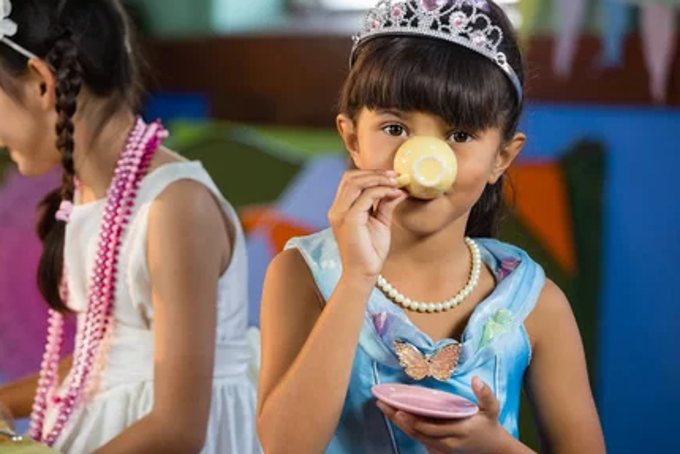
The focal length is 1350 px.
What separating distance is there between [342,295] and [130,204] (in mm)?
673

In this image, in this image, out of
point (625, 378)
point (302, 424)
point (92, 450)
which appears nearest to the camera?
point (302, 424)

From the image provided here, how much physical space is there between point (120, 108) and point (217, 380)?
0.45 meters

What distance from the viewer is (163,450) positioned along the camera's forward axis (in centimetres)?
186

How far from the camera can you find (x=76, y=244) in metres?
2.14

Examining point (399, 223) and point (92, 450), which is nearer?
point (399, 223)

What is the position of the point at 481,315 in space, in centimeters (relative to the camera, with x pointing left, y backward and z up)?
(-16, -158, -10)

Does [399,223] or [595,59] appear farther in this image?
[595,59]

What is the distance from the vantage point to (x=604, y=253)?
412 cm

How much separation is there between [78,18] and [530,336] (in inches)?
34.2

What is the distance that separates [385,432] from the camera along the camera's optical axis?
5.14ft

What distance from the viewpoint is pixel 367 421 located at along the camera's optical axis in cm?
157

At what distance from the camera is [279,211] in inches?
150

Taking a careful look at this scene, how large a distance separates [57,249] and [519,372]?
855mm

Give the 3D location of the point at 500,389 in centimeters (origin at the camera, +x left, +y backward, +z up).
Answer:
(-19, -159, -19)

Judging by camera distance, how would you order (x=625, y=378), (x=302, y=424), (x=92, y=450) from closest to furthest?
(x=302, y=424) < (x=92, y=450) < (x=625, y=378)

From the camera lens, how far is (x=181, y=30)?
22.0 ft

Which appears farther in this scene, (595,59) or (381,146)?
(595,59)

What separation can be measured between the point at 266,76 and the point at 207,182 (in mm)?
4078

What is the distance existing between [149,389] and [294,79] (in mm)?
3979

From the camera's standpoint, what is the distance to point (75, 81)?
2003mm

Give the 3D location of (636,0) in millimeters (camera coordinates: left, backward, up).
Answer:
(-859, -3949, 655)

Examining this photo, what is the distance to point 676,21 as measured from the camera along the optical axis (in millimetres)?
3885
